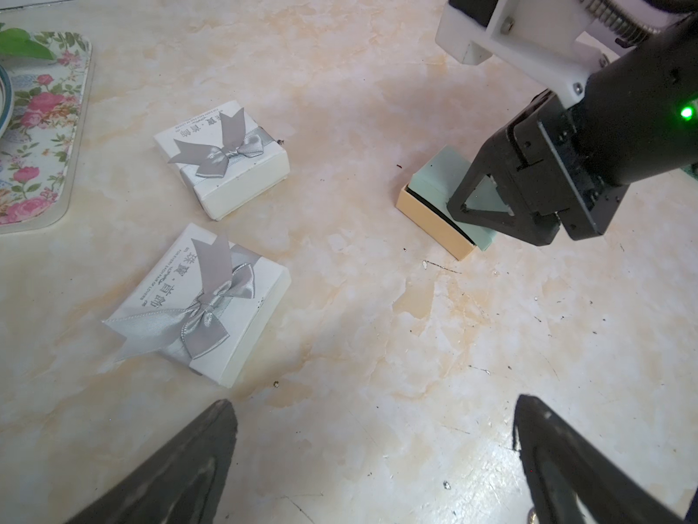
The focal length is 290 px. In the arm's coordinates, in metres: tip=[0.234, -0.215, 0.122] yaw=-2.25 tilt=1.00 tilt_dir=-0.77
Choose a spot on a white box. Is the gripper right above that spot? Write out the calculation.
White box: pixel (254, 173)
Spot straight below the gripper: (348, 424)
Gap right in the image ≈ -0.084 m
Gap up in the image ≈ 0.162 m
Image right, in the arm's axes = (cos(yaw), sin(yaw)) = (cos(-2.25), sin(-2.25)) = (-0.628, -0.778)
Image up, in the arm's axes = (-sin(yaw), cos(yaw)) = (0.778, -0.628)
Move = gap right × image right + gap up × image up = -0.084 × (-0.628, -0.778) + 0.162 × (0.778, -0.628) = (0.179, -0.036) m
Target = tip + move = (0.234, -0.215) + (0.179, -0.036) = (0.413, -0.251) m
Length of the move = √(0.179² + (-0.036)²) = 0.183 m
Lined up (within 0.02 m)? 0.183 ≥ 0.02, so no
